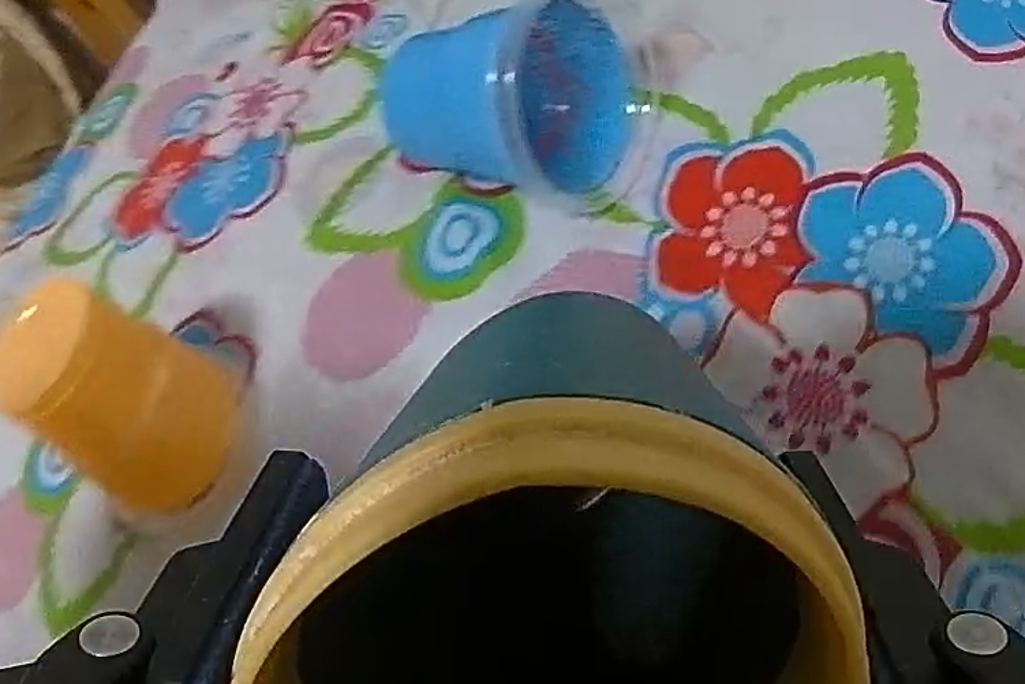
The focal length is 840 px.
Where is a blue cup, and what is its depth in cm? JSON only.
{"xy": [576, 111], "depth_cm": 31.0}
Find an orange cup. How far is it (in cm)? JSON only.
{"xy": [137, 406], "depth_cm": 24.9}
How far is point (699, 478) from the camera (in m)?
0.074
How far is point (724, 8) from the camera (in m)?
0.340
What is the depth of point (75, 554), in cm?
28.6
